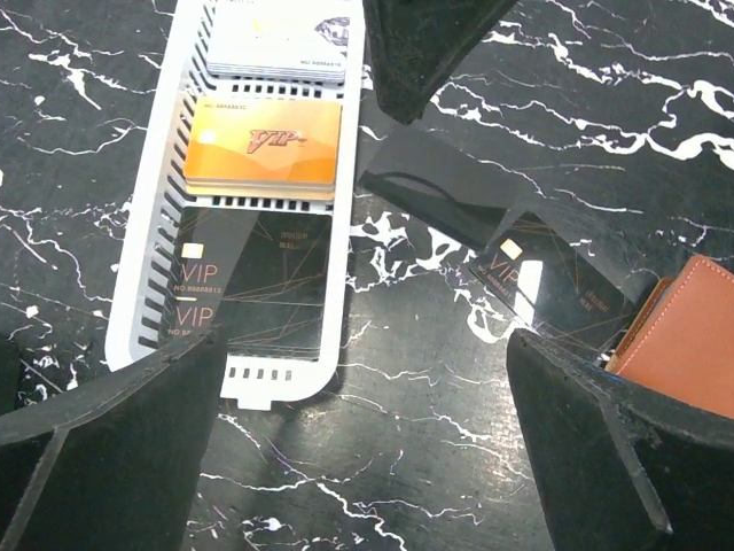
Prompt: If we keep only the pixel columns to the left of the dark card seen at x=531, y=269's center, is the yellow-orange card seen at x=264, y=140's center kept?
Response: yes

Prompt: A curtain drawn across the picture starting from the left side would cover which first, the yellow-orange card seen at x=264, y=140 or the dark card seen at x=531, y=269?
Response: the yellow-orange card

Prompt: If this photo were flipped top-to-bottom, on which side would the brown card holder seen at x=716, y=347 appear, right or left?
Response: right

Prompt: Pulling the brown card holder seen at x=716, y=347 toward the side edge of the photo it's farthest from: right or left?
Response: left

